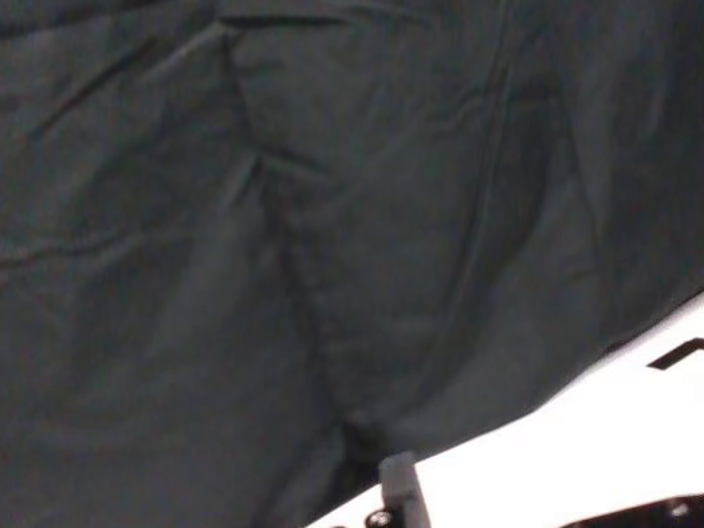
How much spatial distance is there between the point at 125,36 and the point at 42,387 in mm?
150

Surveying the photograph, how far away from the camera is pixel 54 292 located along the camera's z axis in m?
0.336

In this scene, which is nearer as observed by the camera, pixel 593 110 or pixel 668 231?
pixel 593 110

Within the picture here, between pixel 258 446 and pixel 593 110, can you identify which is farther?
pixel 593 110

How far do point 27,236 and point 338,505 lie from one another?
0.217 m

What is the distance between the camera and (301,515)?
1.414 ft

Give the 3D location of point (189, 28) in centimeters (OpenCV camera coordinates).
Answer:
(-7.2, -10.4, 36.6)

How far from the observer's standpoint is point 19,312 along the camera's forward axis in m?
0.329

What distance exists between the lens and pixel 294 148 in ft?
1.304

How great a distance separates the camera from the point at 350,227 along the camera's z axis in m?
0.414

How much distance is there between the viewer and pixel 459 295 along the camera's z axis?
43.9 cm

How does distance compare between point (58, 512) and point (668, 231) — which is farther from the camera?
point (668, 231)

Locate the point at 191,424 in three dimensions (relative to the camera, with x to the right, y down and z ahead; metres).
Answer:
(-0.076, 0.076, 0.383)

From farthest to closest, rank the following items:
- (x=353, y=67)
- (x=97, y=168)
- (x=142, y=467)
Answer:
1. (x=353, y=67)
2. (x=142, y=467)
3. (x=97, y=168)

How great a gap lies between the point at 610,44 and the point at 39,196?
0.320 metres

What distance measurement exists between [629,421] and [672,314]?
151 millimetres

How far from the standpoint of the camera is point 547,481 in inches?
15.31

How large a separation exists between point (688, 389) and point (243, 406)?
24.0 centimetres

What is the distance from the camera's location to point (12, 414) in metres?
0.333

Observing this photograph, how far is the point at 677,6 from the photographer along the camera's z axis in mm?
480

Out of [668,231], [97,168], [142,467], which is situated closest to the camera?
[97,168]

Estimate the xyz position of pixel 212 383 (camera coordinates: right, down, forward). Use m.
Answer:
(-0.067, 0.058, 0.388)

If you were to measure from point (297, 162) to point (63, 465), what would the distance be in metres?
0.174
